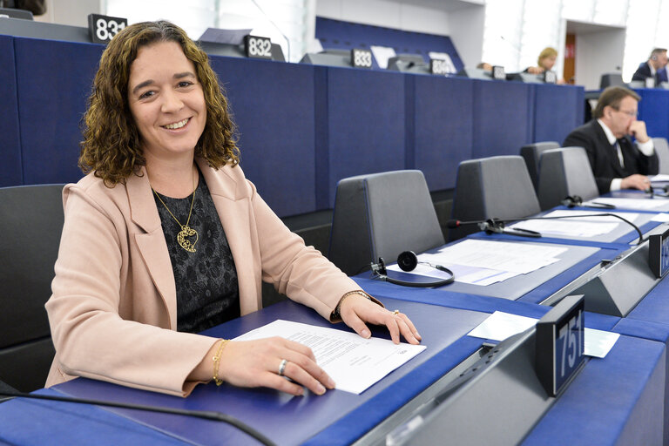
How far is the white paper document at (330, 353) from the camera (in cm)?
92.5
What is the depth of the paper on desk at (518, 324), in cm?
99.2
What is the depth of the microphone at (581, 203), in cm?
246.9
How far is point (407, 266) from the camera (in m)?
1.40
